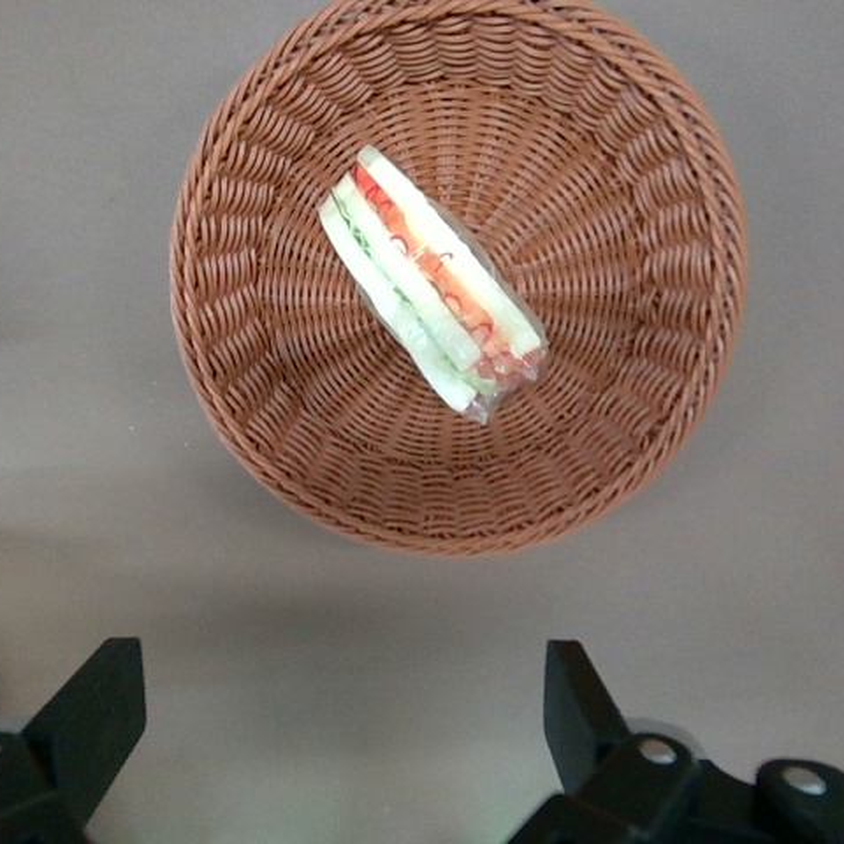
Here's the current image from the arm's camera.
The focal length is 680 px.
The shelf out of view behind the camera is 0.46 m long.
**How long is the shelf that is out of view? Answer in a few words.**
0.46 m

**Find the distance between the round reddish-brown woven wicker basket at <273, 475> and the camera. (in millimetres) No need to be exact. Just the number.**
385

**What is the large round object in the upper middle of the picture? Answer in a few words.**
A brown woven wicker basket

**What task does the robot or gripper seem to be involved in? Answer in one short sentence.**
It seems to be putting a wrapped item into a container or taking it out.

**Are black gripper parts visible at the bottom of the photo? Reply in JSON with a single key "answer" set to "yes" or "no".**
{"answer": "yes"}

